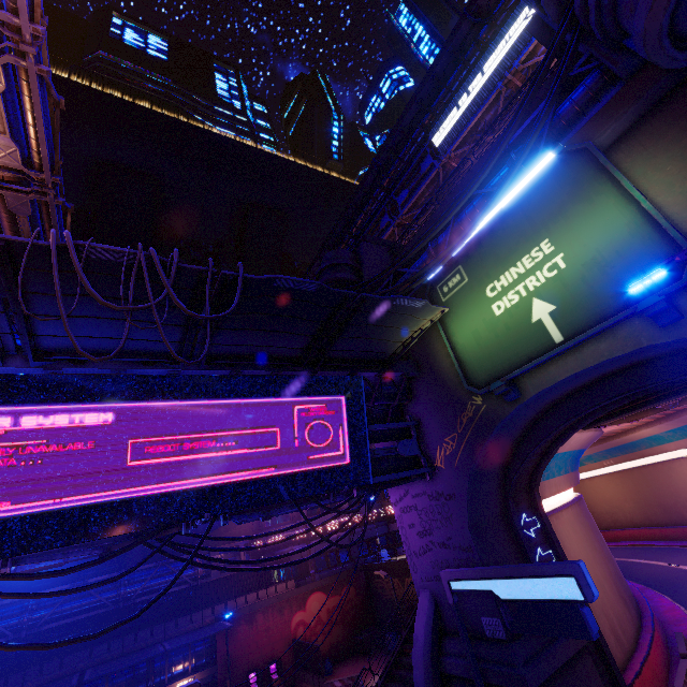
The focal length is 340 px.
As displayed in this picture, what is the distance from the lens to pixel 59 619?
79.9 ft

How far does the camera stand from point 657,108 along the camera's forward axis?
9.73 m

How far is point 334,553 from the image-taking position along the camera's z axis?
3422 cm

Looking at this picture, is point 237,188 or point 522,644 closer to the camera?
point 522,644

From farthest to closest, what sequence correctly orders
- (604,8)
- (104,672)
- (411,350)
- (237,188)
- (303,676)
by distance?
(237,188) → (303,676) → (104,672) → (411,350) → (604,8)

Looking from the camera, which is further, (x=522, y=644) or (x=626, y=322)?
(x=522, y=644)

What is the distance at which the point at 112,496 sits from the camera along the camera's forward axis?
9305 mm

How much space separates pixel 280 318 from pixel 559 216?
31.7 feet

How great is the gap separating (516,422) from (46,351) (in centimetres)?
1605

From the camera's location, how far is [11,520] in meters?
8.20

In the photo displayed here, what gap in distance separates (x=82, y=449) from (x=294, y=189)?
72783 mm

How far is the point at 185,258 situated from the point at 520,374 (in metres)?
72.6

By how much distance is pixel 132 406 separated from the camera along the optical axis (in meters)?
10.0

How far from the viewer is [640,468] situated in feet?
131

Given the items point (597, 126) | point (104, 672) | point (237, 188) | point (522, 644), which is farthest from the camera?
point (237, 188)

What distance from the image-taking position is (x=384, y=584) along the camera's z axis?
102ft

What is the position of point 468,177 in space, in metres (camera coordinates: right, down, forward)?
(6.77, -8.98, 18.59)

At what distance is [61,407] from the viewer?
9.17 metres

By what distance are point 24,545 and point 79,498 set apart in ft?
4.37

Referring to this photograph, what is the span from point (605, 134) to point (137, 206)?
6906cm

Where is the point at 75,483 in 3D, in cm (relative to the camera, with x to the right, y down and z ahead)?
(-699, 366, 897)

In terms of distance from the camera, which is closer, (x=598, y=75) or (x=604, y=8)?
(x=604, y=8)

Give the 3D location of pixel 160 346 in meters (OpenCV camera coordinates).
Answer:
(-5.64, 0.08, 10.59)
